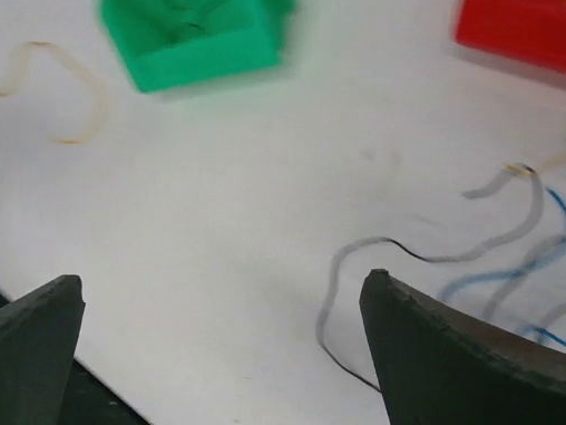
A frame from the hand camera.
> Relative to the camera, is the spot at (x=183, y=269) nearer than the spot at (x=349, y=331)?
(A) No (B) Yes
A
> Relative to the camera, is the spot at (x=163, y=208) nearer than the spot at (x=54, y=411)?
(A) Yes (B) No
B
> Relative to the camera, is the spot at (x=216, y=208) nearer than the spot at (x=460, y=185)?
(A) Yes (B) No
B
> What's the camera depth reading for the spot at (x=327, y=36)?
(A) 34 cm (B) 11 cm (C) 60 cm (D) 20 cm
A
